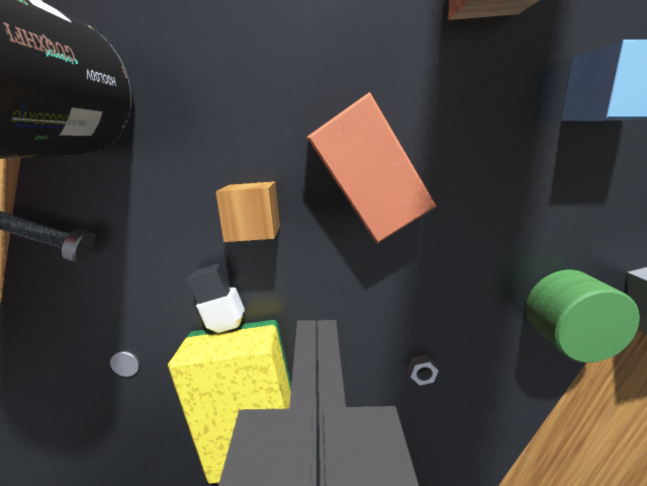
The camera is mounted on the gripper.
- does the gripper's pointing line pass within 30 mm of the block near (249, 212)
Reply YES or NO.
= NO.
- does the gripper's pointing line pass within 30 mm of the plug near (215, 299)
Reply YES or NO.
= NO.
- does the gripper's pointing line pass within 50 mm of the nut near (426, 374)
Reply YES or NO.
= NO.
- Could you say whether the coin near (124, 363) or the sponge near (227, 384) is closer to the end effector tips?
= sponge
